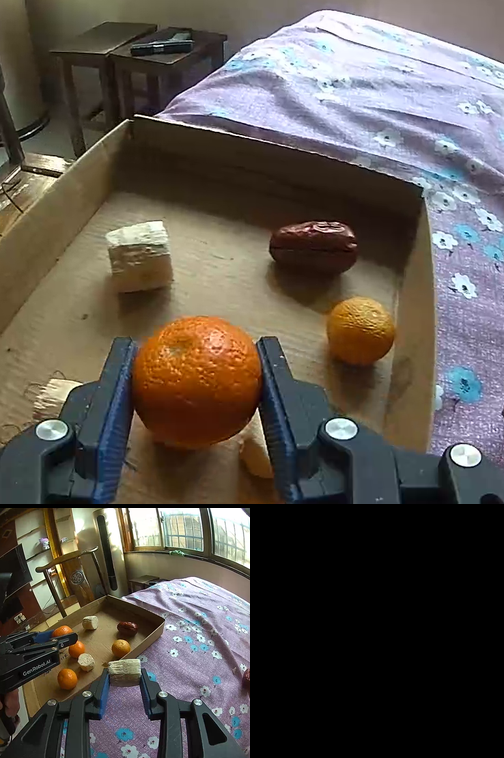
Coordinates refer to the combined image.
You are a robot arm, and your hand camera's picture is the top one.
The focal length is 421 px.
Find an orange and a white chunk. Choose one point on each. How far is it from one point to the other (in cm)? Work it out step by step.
Orange: at (196, 391), depth ~ 9.7 cm
White chunk: at (139, 255), depth ~ 19.9 cm
Gap across the image ~ 3.9 cm
Depth gap = 19.9 - 9.7 = 10.2 cm
Distance = sqrt(gap across the image**2 + depth gap**2) = sqrt(3.9**2 + 10.2**2) = 10.9 cm
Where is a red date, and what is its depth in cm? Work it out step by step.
Pixel: (312, 247)
Edges: (269, 248), (358, 248)
Apparent span = 358 - 269 = 89 px
Physical span ~ 4.9 cm
Depth = focal length * physical span / apparent span = 421 * 4.9 / 89 = 23.2 cm
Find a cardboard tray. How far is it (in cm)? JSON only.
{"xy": [420, 326], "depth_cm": 17.9}
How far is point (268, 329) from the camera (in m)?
0.206
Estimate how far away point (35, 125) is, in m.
1.867
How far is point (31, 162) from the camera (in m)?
0.801
